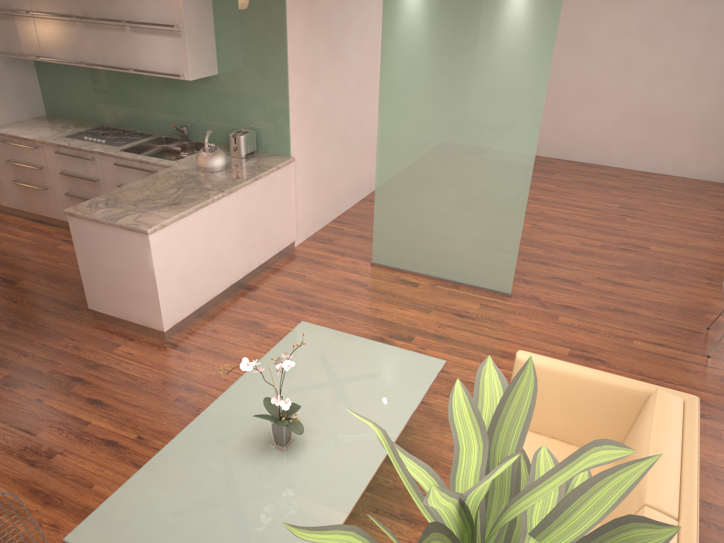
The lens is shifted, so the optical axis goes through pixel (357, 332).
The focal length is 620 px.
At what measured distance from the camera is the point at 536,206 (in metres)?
7.27

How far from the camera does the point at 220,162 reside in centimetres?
518

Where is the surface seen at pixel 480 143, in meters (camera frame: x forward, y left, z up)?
(4.87, -0.96, 1.47)

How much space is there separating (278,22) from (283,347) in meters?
3.00

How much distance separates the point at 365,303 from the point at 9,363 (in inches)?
105

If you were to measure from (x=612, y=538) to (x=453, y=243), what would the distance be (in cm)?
459

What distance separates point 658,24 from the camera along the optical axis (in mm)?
7709

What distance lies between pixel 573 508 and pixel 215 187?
176 inches

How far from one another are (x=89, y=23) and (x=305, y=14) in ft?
6.22

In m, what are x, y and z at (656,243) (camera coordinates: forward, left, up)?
(6.44, -3.09, 0.91)

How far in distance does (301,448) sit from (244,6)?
3.99m

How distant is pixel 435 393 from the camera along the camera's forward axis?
4.19 m

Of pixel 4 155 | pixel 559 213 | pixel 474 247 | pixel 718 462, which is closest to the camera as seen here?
pixel 718 462

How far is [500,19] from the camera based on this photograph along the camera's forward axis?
440 centimetres

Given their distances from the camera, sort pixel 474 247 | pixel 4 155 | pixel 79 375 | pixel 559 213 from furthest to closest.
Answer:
pixel 559 213 > pixel 4 155 > pixel 474 247 > pixel 79 375

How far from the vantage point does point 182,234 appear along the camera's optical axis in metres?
4.48

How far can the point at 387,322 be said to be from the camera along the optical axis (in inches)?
195

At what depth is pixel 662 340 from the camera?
484 centimetres

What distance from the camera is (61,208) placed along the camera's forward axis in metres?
6.23

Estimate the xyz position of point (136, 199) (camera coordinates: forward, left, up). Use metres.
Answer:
(4.62, 1.64, 0.99)

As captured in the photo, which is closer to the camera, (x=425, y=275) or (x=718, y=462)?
(x=718, y=462)

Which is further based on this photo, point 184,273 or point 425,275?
point 425,275

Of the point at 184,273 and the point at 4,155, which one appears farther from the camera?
the point at 4,155
